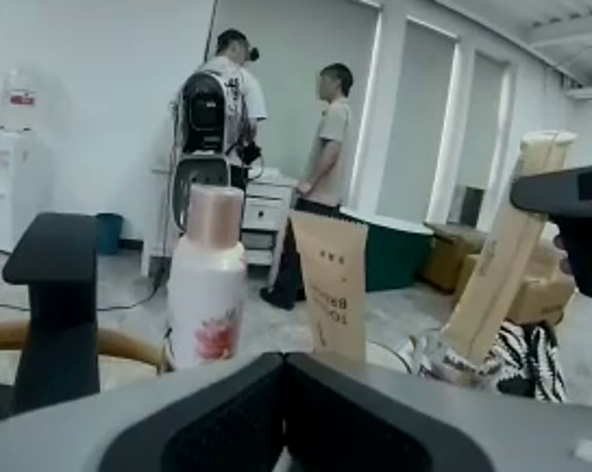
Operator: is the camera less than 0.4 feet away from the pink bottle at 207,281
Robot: No
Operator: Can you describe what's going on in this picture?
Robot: Two people stand facing each other near a white drawer unit in a bright room, and one of them has a bulky black device on their back. In the foreground, dark gripper parts frame a white bottle with a floral print and a brown paper packet. Tall windows with shades line the wall behind.
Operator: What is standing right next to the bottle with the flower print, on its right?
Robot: a brown paper packet
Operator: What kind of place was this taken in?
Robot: It's a bright indoor room with white walls and tall shaded windows.
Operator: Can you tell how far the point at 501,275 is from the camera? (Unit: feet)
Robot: 0.8 feet
